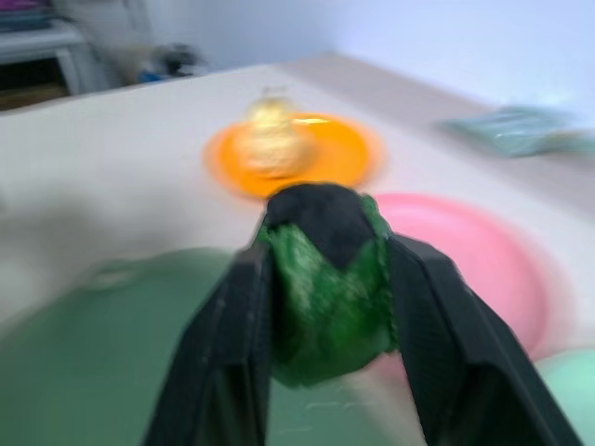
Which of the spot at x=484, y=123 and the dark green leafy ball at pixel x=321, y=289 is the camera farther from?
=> the spot at x=484, y=123
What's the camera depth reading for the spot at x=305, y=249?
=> 8.8cm
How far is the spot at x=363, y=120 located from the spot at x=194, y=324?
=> 51.9cm
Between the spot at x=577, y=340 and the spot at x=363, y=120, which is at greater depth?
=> the spot at x=363, y=120
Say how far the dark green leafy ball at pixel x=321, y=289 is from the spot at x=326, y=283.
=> 0.2cm
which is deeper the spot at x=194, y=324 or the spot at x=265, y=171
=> the spot at x=265, y=171
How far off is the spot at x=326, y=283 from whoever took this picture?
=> 8.6cm
